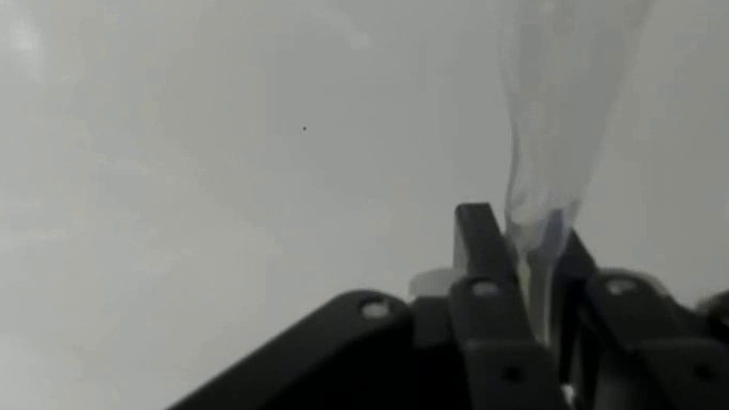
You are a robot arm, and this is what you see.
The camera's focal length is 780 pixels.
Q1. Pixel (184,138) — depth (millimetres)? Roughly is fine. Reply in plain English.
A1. Relative to the camera, pixel (184,138) sits at a depth of 274 mm.

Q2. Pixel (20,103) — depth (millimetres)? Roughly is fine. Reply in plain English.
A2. Relative to the camera, pixel (20,103) sits at a depth of 315 mm.

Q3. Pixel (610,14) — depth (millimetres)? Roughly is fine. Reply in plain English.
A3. Relative to the camera, pixel (610,14) sits at a depth of 190 mm.

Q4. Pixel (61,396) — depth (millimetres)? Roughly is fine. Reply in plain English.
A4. Relative to the camera, pixel (61,396) sits at a depth of 342 mm.

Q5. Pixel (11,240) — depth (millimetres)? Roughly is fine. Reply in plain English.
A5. Relative to the camera, pixel (11,240) sits at a depth of 337 mm.

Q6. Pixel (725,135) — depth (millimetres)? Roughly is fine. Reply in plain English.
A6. Relative to the camera, pixel (725,135) sits at a depth of 184 mm.

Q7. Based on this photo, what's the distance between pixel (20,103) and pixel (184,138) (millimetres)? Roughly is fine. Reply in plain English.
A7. Pixel (20,103) and pixel (184,138) sit about 88 mm from each other.

